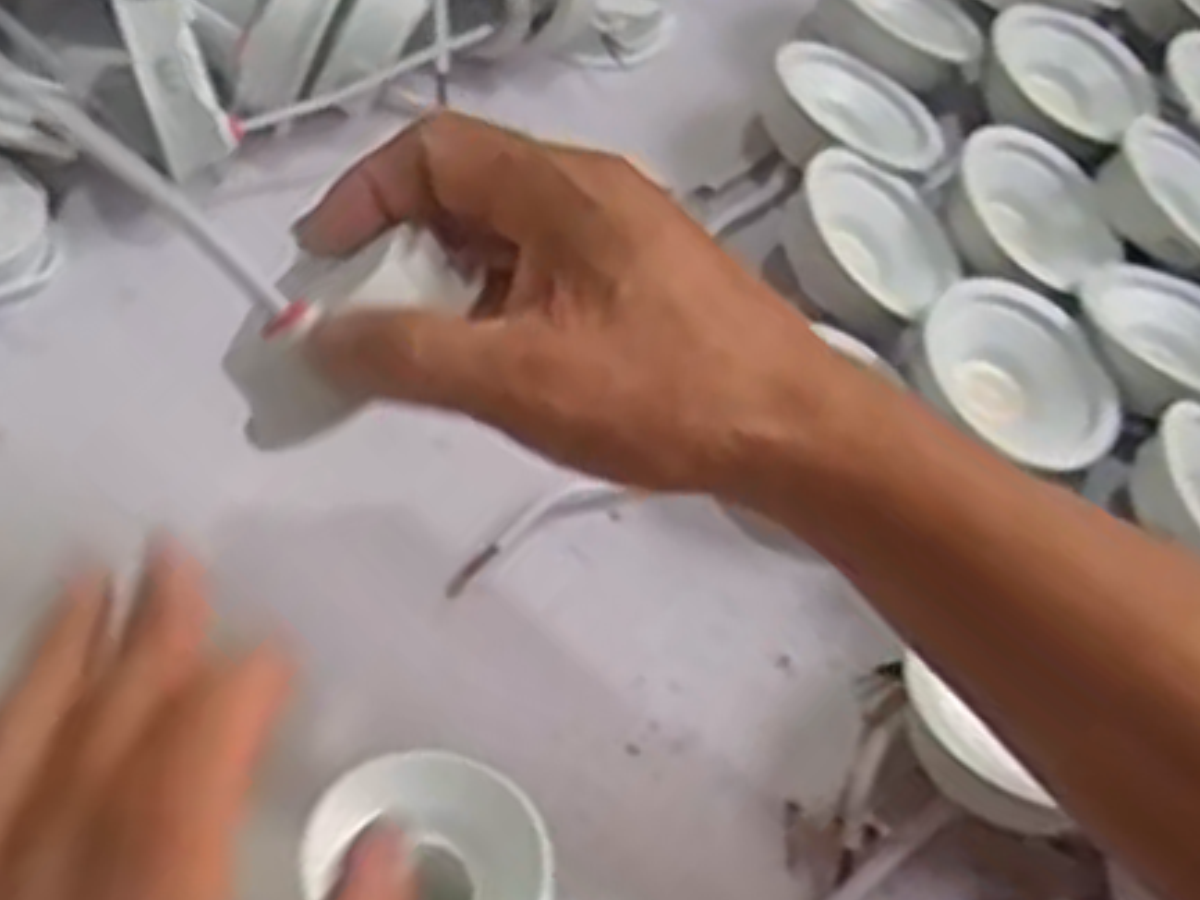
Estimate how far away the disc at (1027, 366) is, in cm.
58.6
